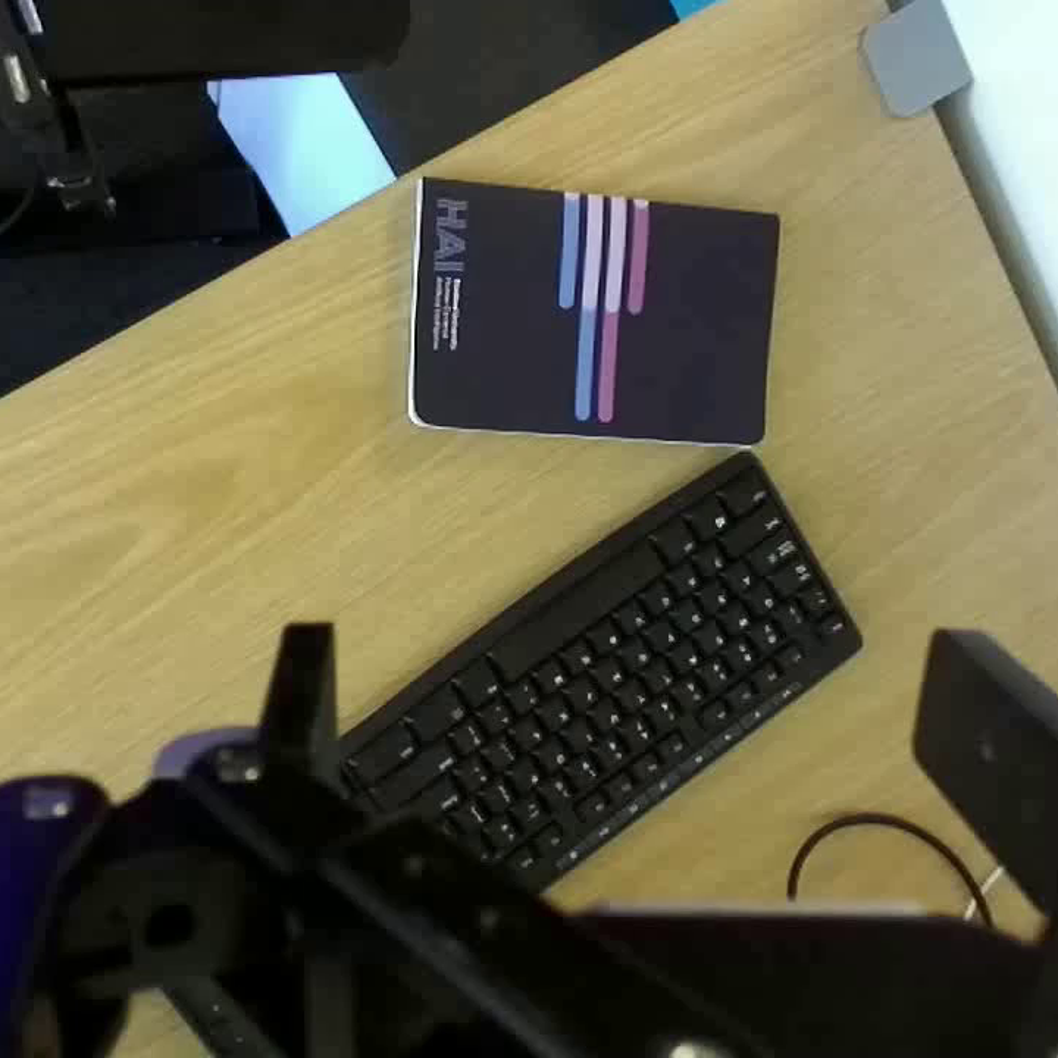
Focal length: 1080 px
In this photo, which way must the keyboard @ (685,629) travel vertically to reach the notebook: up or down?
Up

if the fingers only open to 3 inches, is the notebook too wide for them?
Yes

